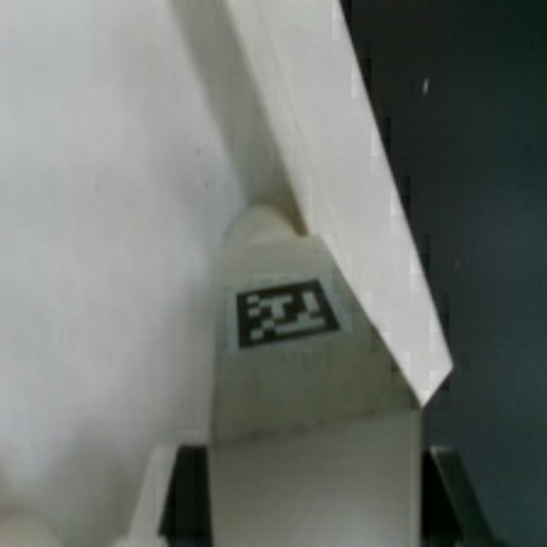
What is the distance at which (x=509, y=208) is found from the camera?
0.161 metres

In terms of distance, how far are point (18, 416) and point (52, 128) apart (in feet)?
0.206

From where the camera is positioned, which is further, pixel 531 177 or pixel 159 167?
pixel 531 177

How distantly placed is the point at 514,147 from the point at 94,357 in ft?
0.565

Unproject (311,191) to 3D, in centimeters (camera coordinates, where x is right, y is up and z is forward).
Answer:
(1.1, 1.4, 12.1)

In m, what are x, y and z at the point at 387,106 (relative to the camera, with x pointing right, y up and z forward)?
(0.042, 0.035, 0.149)

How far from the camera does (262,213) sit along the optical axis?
14.0 cm

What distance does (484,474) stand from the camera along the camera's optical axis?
0.178 meters

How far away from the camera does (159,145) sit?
13.8 centimetres

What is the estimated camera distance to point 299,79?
0.116m

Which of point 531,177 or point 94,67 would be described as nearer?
point 94,67

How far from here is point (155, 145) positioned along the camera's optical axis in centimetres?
13.8

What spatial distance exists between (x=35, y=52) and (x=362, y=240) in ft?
0.375

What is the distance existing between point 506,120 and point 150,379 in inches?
6.02

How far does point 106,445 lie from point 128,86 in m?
0.078

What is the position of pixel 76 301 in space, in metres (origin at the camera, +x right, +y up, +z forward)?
(-0.073, -0.007, 0.142)

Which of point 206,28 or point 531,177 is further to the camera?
point 531,177

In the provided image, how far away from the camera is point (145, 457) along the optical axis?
0.153m

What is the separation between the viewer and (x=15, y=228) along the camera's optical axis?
136 millimetres

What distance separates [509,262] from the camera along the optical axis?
0.165m
